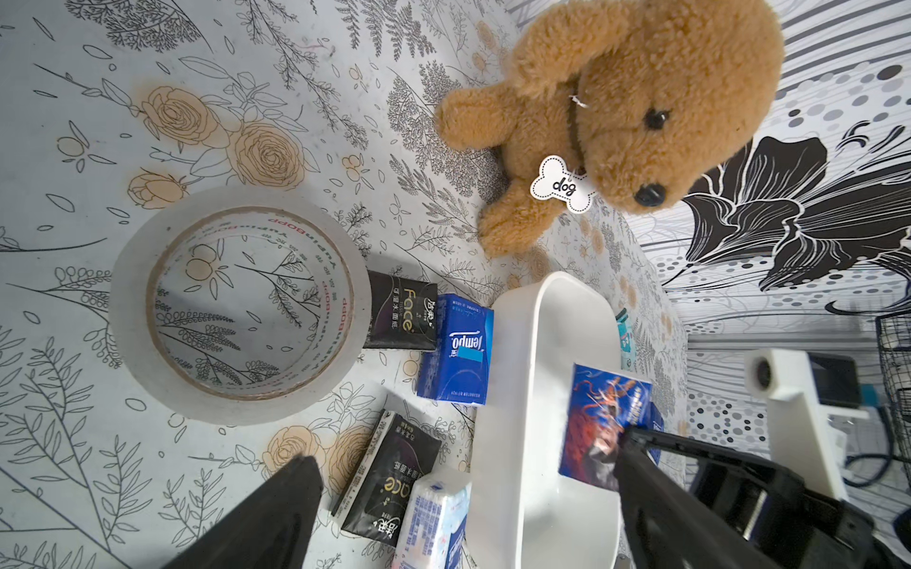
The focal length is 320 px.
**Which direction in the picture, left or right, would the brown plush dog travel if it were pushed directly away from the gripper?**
Right.

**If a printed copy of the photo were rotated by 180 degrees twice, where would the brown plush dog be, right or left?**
Right.

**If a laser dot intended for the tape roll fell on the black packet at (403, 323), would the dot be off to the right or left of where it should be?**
Right.

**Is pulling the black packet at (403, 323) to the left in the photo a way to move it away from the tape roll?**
No.

